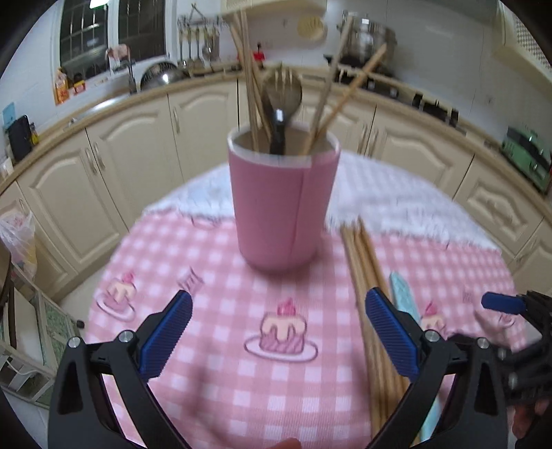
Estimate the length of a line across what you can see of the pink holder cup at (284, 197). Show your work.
Physical size ~ 7.1 cm
Edge pixels: (233, 202), (330, 193)
Size in pixels = sqrt((330 - 233)**2 + (202 - 193)**2) = 97 px
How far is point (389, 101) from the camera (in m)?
0.577
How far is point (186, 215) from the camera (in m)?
0.236
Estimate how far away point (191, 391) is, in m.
0.112
